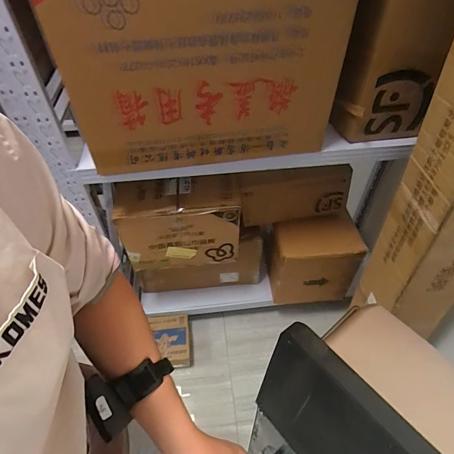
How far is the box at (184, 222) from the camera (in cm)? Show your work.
Opposite edges: (111, 215), (240, 215)
Physical size: about 45.0 cm
Size in the image = 240 - 111 = 129 px
Focal length: about 330 px
Depth = focal length * physical size / size in the image = 330 * 45.0 / 129 = 115.1 cm
